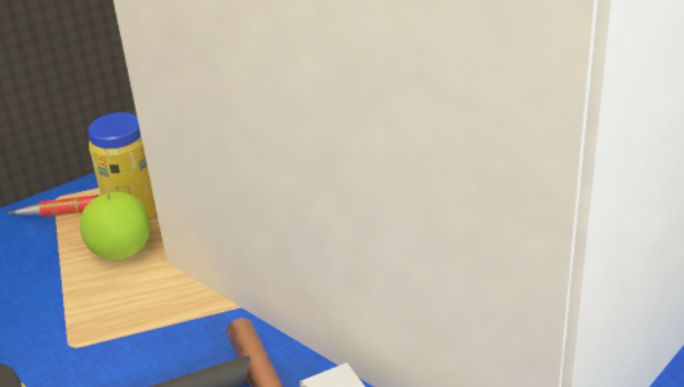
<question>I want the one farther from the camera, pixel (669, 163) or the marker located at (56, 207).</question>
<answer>My answer is the marker located at (56, 207).</answer>
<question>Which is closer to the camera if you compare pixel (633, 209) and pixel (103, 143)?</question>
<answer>Pixel (633, 209) is closest.</answer>
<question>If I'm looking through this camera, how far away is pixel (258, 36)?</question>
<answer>72.9 cm.</answer>
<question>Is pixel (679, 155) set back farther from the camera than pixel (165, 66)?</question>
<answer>No</answer>
